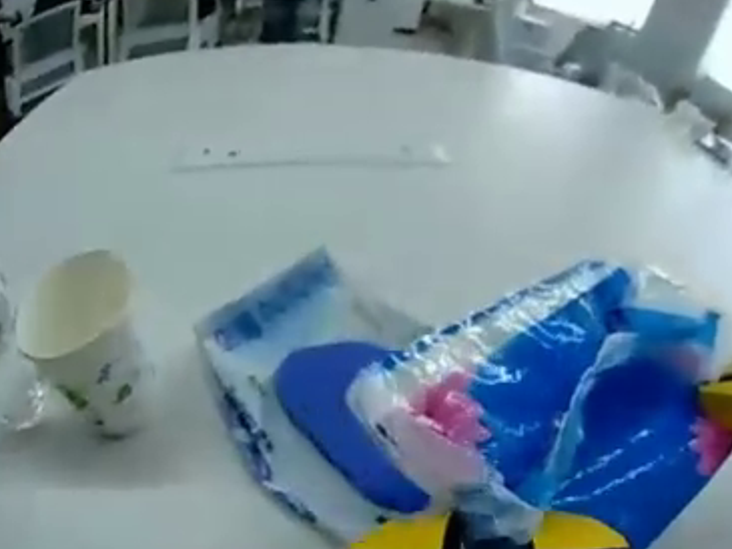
> is the thin white strip at (311, 157) nearer to camera compared to the white table at (452, 99)
yes
> quick q: pixel (353, 521) under 30 cm from the cam?
yes
> At what distance from the camera does pixel (576, 325) appear in centimetres?
about 14.2 cm
> How much further away from here is pixel (548, 95) than the crinkled blue plastic pack at (562, 399) in centimetres?
about 68.8 cm
> how much farther is pixel (163, 535) compared to pixel (456, 383)
[centimetres]
about 4.0 cm
> Find the depth of pixel (319, 335). [centimetres]
about 25.2 cm
